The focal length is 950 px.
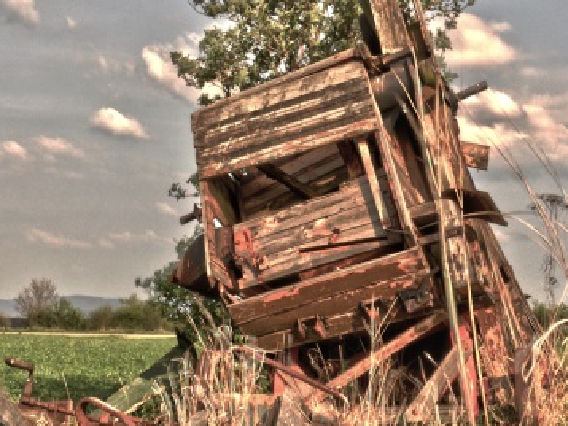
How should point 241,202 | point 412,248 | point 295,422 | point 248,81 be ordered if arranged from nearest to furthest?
point 295,422, point 412,248, point 241,202, point 248,81

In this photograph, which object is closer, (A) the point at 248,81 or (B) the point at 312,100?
(B) the point at 312,100

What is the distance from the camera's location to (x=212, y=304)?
1288cm

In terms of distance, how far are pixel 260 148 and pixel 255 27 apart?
6278 mm

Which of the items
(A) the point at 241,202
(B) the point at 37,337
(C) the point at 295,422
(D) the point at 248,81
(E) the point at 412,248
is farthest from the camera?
(B) the point at 37,337

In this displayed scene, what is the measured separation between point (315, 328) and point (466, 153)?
359 centimetres

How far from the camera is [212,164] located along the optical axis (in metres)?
8.27

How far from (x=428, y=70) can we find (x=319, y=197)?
1988 mm

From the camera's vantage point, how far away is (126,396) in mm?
9011

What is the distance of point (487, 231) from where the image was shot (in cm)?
1044

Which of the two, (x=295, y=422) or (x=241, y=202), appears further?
(x=241, y=202)

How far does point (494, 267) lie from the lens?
9381 mm

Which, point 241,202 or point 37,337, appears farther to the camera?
point 37,337

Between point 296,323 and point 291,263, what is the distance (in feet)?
1.66

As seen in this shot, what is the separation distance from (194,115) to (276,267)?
155 centimetres

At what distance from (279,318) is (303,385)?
57cm

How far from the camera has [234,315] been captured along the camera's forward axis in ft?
26.3

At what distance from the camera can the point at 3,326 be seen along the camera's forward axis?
48722 mm

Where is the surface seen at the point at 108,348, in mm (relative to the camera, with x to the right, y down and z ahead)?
(-5339, 4135, 29131)

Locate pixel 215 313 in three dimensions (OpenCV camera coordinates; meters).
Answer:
(-0.87, 1.28, 12.17)

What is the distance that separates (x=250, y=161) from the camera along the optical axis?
807 centimetres

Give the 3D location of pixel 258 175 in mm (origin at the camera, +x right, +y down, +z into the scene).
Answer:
(-247, -364, 9189)

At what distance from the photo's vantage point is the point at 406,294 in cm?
772
